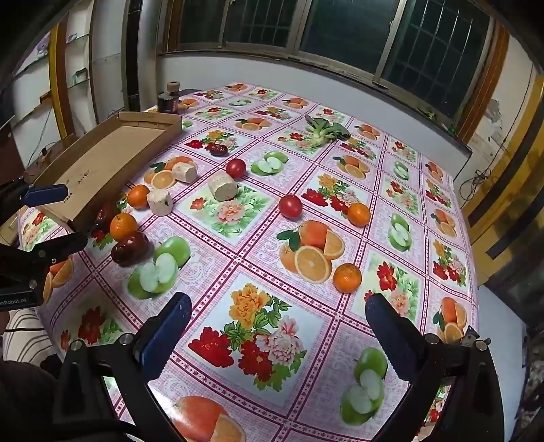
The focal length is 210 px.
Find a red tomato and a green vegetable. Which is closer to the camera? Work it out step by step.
Red tomato: pixel (289, 204), depth: about 25.9 cm
Green vegetable: pixel (323, 132), depth: about 42.5 cm
Compare the depths: 25.9 < 42.5
Closer: red tomato
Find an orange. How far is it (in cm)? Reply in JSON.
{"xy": [348, 278], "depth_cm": 20.5}
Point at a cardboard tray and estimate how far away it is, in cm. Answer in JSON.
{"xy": [110, 148], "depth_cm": 29.7}
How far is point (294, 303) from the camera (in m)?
0.203
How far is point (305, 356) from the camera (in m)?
0.169
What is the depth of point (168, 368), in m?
0.133
